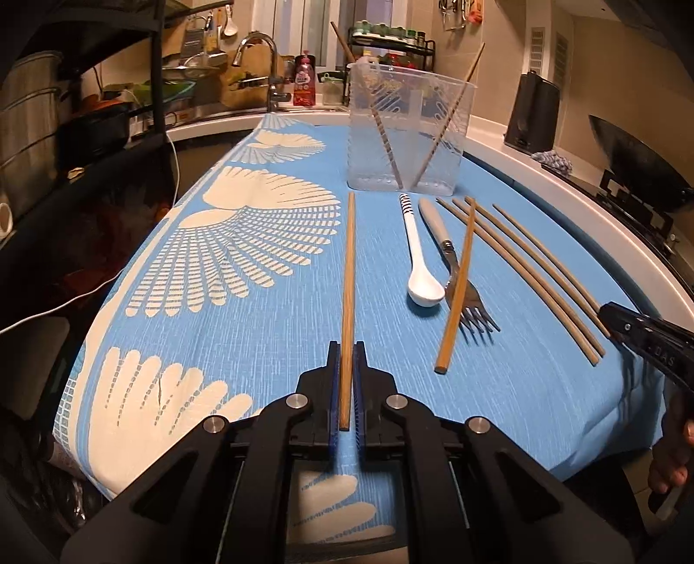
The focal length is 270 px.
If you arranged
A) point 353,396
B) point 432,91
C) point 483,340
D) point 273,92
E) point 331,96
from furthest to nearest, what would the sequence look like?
point 331,96 > point 273,92 > point 432,91 > point 483,340 > point 353,396

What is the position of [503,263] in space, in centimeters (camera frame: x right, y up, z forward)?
(13.6, 1.6, 20.3)

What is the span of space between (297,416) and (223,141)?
0.814 metres

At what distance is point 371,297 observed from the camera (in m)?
0.165

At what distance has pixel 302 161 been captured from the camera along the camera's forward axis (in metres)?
0.386

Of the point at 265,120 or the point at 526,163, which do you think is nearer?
the point at 526,163

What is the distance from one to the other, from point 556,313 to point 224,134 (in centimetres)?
83.9

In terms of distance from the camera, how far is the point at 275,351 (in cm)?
12.9

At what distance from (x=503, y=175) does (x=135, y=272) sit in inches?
22.66

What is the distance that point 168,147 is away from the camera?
58.4 cm

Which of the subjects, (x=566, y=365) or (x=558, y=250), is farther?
(x=558, y=250)

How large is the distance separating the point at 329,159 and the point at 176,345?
0.372 meters

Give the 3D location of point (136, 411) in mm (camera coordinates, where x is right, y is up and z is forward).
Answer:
(-101, -62, 86)

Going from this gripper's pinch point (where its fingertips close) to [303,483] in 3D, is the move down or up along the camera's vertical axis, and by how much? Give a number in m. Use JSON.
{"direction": "down", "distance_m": 0.043}

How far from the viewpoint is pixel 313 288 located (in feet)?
0.555

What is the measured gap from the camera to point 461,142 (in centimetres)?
28.0

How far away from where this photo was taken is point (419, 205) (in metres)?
0.269

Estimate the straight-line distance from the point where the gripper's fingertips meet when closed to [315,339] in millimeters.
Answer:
19

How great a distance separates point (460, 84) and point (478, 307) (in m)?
0.261

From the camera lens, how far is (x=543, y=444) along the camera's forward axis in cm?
8.7

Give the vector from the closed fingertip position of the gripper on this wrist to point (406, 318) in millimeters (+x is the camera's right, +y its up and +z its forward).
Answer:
(35, 13, 22)

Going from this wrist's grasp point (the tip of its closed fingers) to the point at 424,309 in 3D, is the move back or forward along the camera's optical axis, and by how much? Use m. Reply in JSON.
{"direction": "forward", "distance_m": 0.029}

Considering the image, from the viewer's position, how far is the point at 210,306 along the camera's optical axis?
14.6 cm

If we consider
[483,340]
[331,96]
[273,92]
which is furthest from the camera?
[331,96]

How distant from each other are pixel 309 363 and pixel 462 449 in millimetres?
86

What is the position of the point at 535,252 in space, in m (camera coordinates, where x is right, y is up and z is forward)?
(0.189, 0.030, 0.219)

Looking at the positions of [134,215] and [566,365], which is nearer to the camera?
[566,365]
